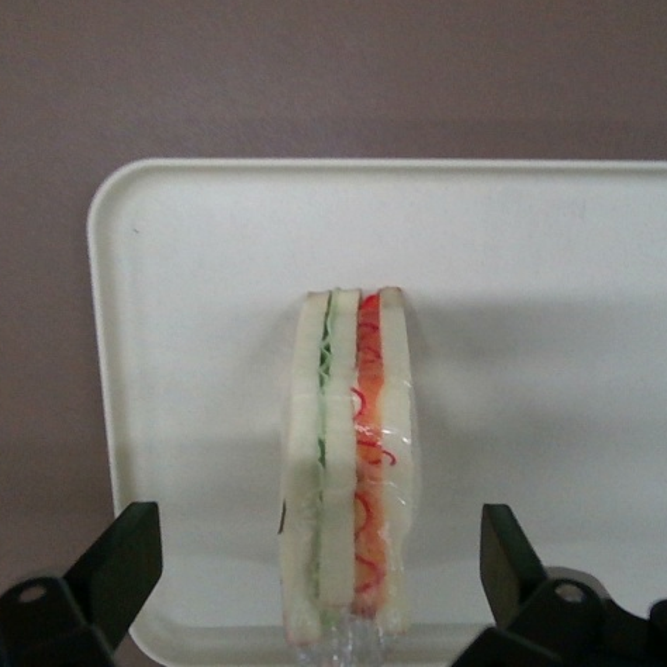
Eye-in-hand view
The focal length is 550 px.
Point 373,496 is 8.8cm above the tabletop.
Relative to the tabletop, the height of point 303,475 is 8.6cm.
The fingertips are 11.4cm off the tabletop.
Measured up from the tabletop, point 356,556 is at 9.6cm.
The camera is 26.4cm above the tabletop.
